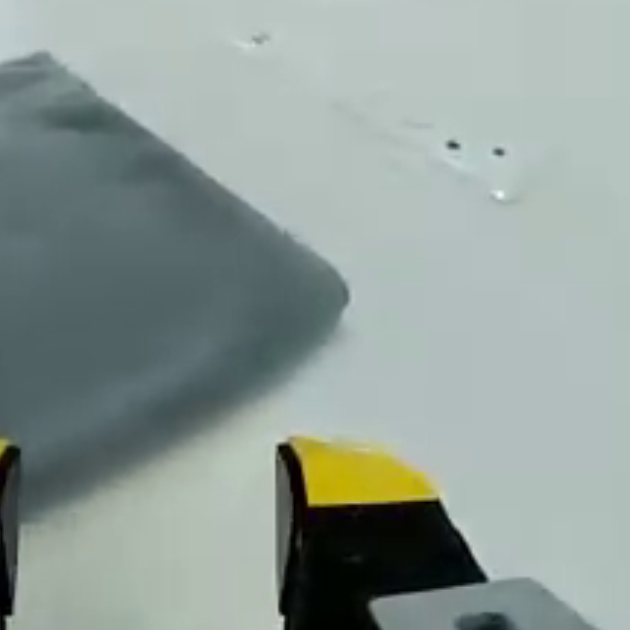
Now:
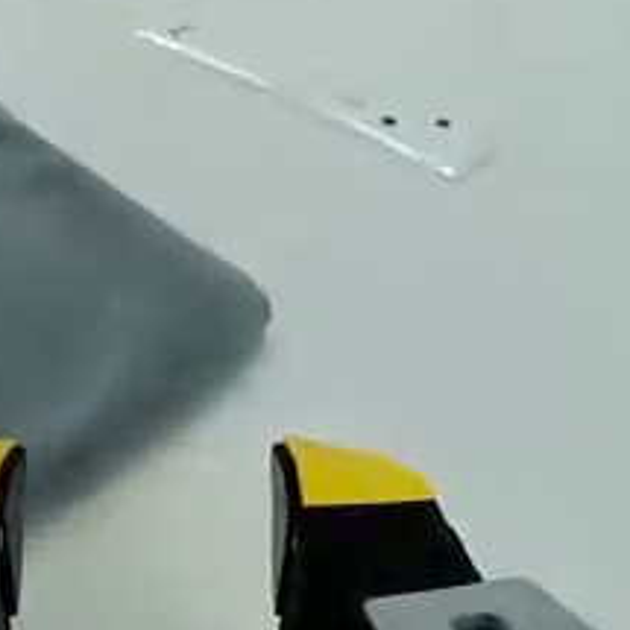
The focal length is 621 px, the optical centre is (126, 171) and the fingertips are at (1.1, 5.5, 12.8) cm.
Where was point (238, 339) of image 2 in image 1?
[317, 323]
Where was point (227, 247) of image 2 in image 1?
[309, 242]
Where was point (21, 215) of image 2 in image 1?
[123, 196]
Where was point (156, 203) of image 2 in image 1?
[252, 198]
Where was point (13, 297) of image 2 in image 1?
[114, 271]
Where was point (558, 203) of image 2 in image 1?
[591, 234]
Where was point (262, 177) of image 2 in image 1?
[339, 183]
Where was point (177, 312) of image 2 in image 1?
[269, 297]
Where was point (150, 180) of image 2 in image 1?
[241, 176]
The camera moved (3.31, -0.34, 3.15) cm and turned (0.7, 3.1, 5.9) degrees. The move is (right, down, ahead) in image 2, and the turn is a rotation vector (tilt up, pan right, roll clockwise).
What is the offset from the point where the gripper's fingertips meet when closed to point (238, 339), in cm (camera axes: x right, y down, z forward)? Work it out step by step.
In image 1: (317, 323)
Lens distortion: too large to triangulate
Depth ≈ 24.3 cm
Right of the camera ≈ 4.6 cm
Down from the camera ≈ 6.8 cm
Offset = (right, down, depth) - fingertips = (4.6, 6.8, 24.3) - (1.1, 5.5, 12.8) = (3.5, 1.3, 11.5) cm
Between the fingers? no
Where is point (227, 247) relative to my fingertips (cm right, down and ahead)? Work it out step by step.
In image 1: (309, 242)
Lens distortion: too large to triangulate
Depth ≈ 28.8 cm
Right of the camera = (x - centre x) · depth / focal length = (227 - 126) · 28.8 / 621 = 4.7 cm
Down from the camera = (y - centre y) · depth / focal length = (247 - 171) · 28.8 / 621 = 3.5 cm
Offset = (right, down, depth) - fingertips = (4.7, 3.5, 28.8) - (1.1, 5.5, 12.8) = (3.6, -2.0, 16.0) cm
Between the fingers? no
